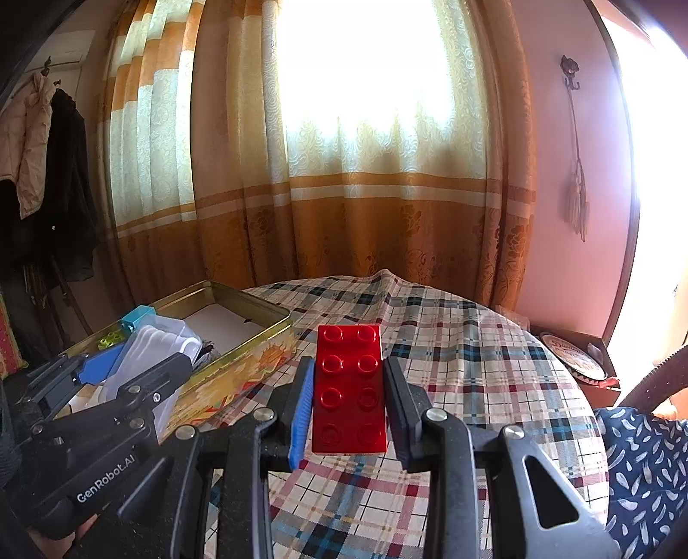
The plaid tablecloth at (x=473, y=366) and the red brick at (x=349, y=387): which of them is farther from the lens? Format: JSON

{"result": "plaid tablecloth"}

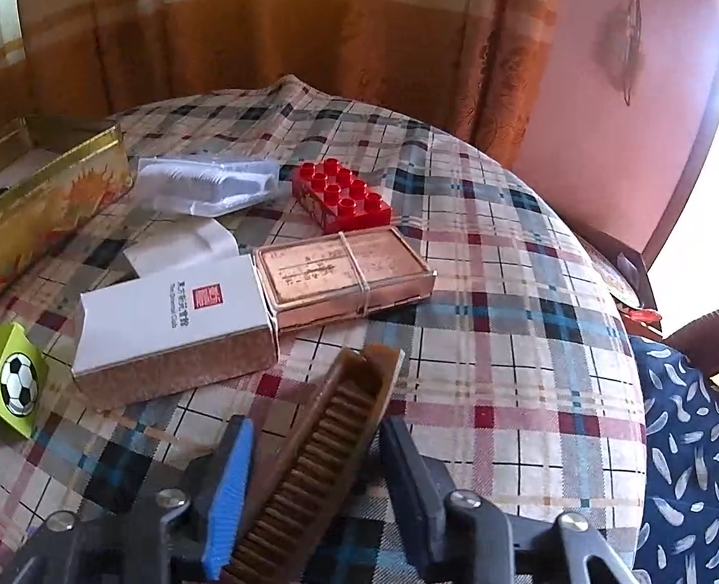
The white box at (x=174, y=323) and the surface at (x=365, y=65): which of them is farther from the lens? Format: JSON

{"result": "surface at (x=365, y=65)"}

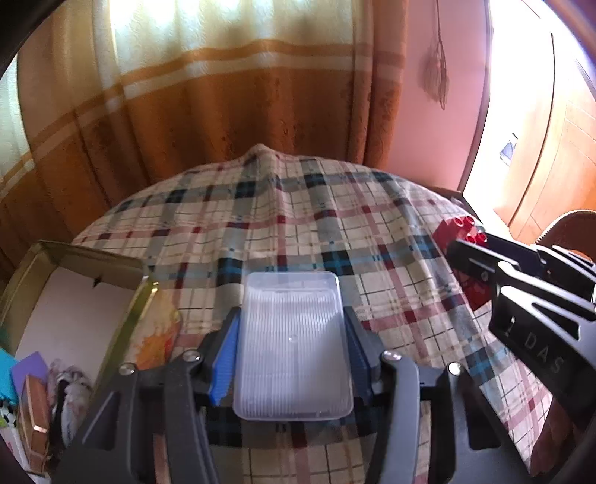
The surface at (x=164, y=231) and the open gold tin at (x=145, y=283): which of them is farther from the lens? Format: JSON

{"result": "surface at (x=164, y=231)"}

